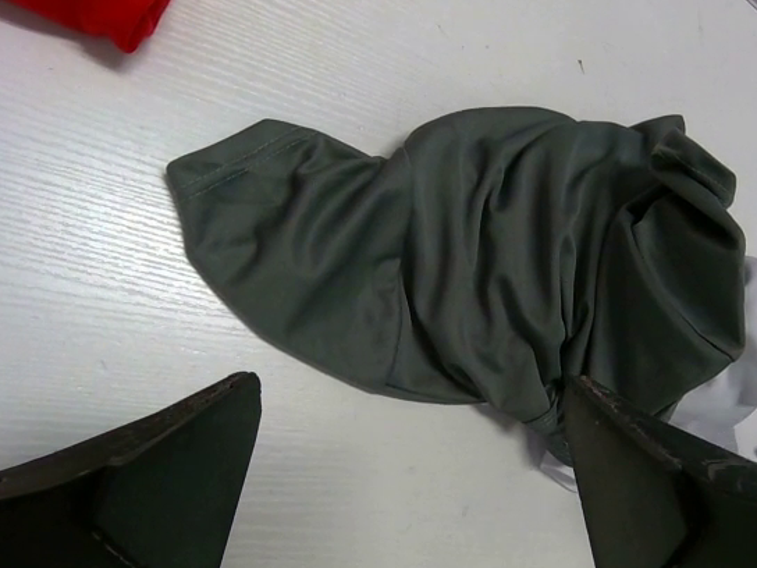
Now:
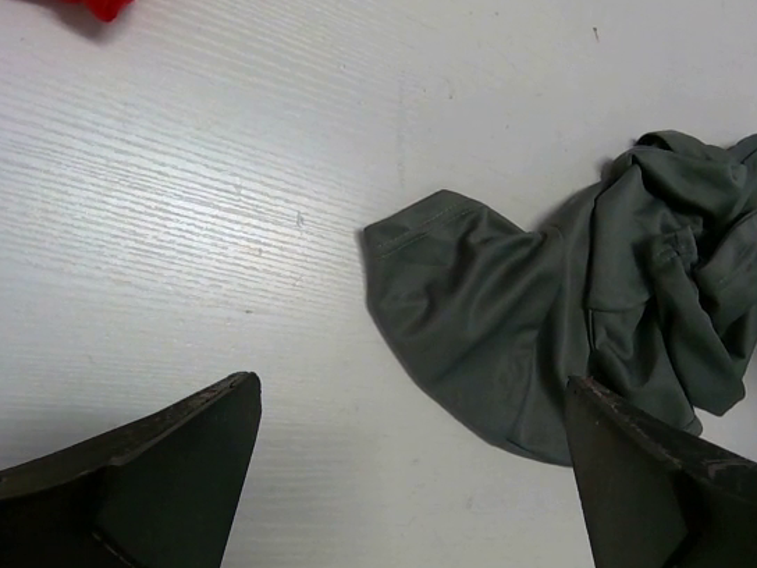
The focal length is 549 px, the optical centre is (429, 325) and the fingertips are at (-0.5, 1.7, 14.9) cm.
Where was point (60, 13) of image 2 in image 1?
[85, 45]
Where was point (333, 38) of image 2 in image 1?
[334, 69]
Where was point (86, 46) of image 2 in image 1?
[108, 75]
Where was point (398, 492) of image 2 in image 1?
[395, 498]
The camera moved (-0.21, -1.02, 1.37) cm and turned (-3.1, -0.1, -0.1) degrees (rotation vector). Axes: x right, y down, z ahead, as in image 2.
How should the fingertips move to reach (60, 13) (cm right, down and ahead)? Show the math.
Same point in image 1: (85, 45)
Lens distortion: small
Without the rotation = (85, 45) rotated by (3.1, 0.1, 0.1) degrees = (77, 6)
Disparity in x = 77 - 60 = 17 px
Pixels from centre = 77 - 429 = -352 px
Depth = (focal length × move right - pixels from centre × move ahead) / disparity = (549 × (-0.21) - (-352) × 1.37) / 17 = (-115.29 - (-482.24)) / 17 = 366.95 / 17 = 21.6 cm
Right of the camera ≈ -14.7 cm
Down from the camera ≈ -12.5 cm
Offset = (right, down, depth) - fingertips = (-14.7, -12.5, 21.6) - (-0.5, 1.7, 14.9) = (-14.2, -14.2, 6.7) cm
Between the fingers? no
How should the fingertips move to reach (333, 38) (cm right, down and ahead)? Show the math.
Same point in image 1: (334, 69)
Lens distortion: small
Without the rotation = (334, 69) rotated by (3.1, 0.1, 0.1) degrees = (333, 32)
Disparity in y = 32 - 38 = -6 px, too small to triangulate
Estimated depth ≈ 27.8 cm
Right of the camera ≈ -4.9 cm
Down from the camera ≈ -14.7 cm
Offset = (right, down, depth) - fingertips = (-4.9, -14.7, 27.8) - (-0.5, 1.7, 14.9) = (-4.4, -16.4, 12.9) cm
Between the fingers? no
